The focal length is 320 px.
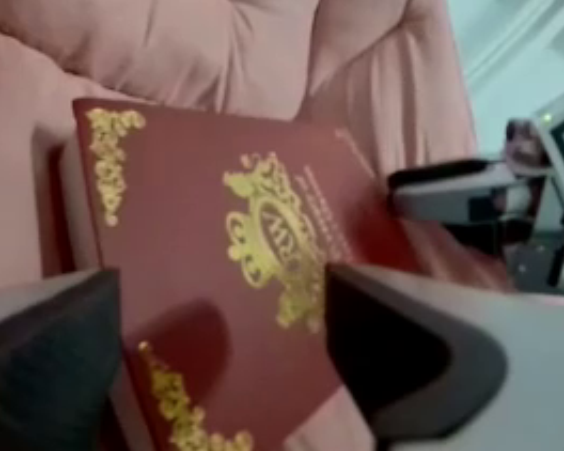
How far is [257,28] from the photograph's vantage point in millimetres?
301

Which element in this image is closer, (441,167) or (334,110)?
(441,167)

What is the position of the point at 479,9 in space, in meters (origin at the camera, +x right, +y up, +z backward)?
(1.457, 1.336, -1.799)

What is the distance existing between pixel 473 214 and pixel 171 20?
28.9cm

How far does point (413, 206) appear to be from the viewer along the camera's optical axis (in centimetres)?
25.3

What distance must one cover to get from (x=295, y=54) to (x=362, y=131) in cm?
12.0

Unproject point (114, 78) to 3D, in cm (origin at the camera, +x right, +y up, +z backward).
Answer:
(-13.1, 11.1, -21.1)

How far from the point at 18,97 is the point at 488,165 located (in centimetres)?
36.4

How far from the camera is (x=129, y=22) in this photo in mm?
191

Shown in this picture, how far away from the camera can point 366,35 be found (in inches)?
14.36

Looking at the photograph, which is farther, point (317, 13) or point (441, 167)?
point (317, 13)

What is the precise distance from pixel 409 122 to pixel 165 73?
0.259 meters

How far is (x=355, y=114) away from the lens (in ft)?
1.158

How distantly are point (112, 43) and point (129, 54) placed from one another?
0.73 inches

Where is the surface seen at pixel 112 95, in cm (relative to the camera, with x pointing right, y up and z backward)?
(-13.5, 9.9, -21.8)

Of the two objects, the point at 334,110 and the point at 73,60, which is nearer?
the point at 73,60

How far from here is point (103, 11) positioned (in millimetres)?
169

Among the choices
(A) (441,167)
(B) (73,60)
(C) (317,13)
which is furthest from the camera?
(C) (317,13)

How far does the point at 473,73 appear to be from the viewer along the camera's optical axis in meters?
1.779

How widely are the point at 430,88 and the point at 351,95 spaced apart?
0.091 meters

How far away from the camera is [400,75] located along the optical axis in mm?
350

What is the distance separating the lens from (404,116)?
341 mm

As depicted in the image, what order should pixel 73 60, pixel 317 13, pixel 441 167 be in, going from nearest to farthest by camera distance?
pixel 73 60, pixel 441 167, pixel 317 13
